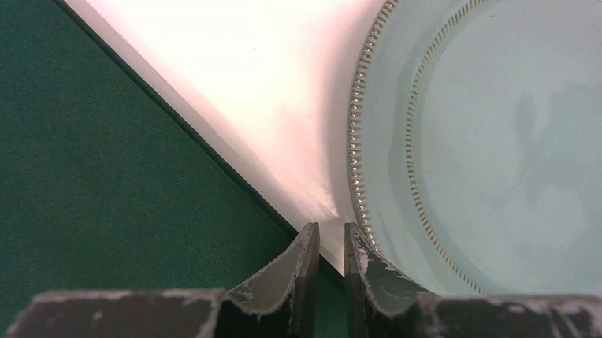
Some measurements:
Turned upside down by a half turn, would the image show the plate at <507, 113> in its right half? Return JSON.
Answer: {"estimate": "no"}
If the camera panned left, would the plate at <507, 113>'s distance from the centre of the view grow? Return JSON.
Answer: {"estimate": "yes"}
